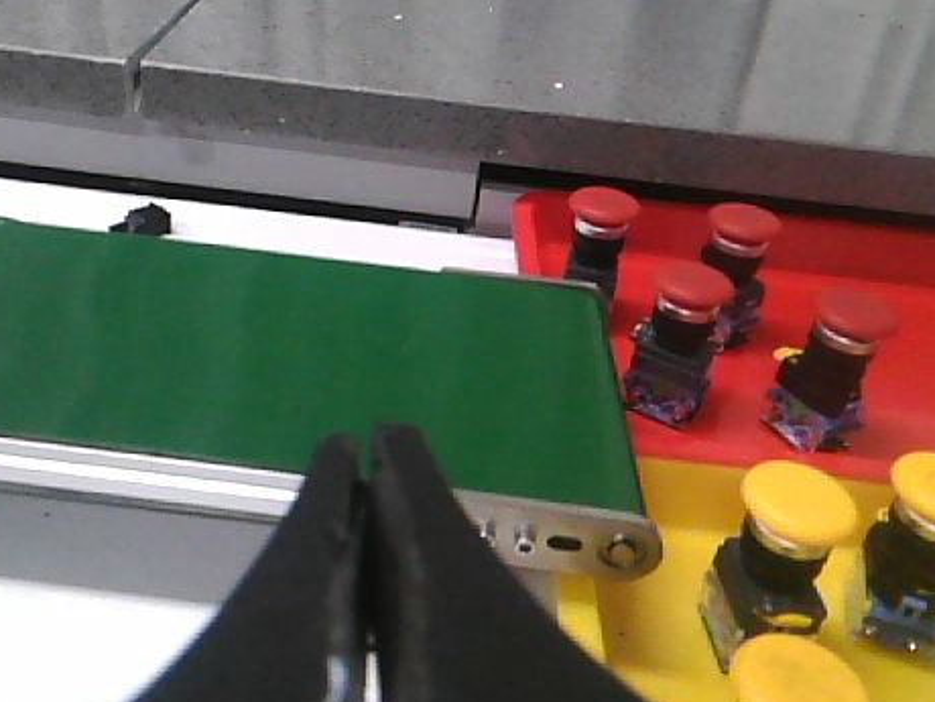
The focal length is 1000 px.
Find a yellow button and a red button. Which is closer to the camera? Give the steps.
Yellow button: at (801, 696), depth ≈ 27.8 cm
Red button: at (856, 314), depth ≈ 45.7 cm
Compare the depths: 27.8 < 45.7
Closer: yellow button
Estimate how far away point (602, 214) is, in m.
0.531
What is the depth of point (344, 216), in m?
0.679
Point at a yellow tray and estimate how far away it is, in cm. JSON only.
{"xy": [639, 625], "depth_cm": 39.0}
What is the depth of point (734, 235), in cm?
52.7
